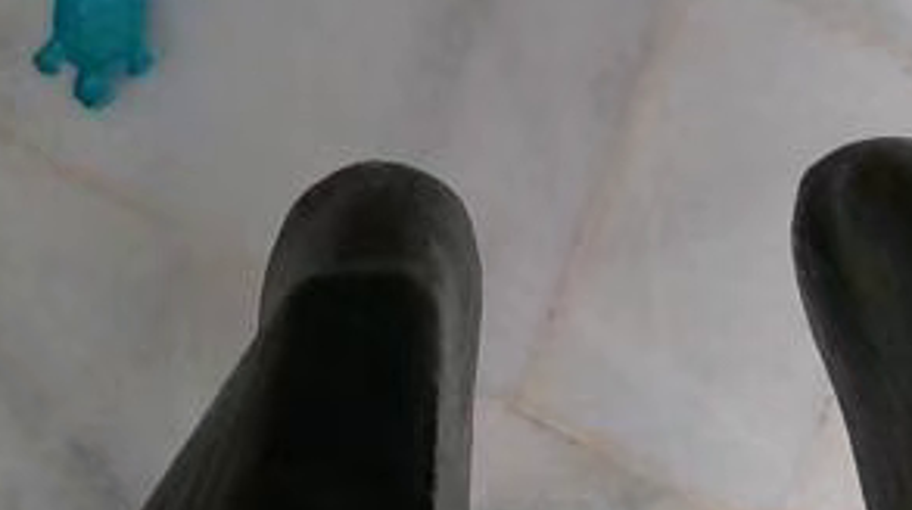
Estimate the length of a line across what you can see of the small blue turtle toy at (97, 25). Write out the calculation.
Actual span ≈ 5.5 cm
Opposite edges: (49, 24), (151, 28)
Apparent span = √((151 - 49)² + (28 - 24)²) = 102 px
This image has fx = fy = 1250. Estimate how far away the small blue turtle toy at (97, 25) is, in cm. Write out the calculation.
Distance from the camera = focal length × actual span / apparent span = 1250 × 5.5 / 102 = 67.4 cm
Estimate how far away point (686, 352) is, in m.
0.63
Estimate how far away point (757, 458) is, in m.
0.62
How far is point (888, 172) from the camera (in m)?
0.09
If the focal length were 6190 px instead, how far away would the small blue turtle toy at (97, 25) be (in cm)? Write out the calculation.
Distance from the camera = focal length × actual span / apparent span = 6190 × 5.5 / 102 = 333.8 cm
